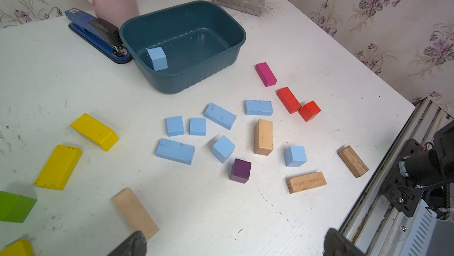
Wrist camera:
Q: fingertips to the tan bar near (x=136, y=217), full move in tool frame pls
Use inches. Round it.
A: Left: 6 in, down: 5 in, forward: 5 in
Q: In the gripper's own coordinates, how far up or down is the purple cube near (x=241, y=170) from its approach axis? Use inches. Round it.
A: Down: 4 in
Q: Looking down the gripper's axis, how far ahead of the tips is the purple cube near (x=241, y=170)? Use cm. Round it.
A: 19 cm
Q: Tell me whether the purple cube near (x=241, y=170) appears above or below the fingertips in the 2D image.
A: Above
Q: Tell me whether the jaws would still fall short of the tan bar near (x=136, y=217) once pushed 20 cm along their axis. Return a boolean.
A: False
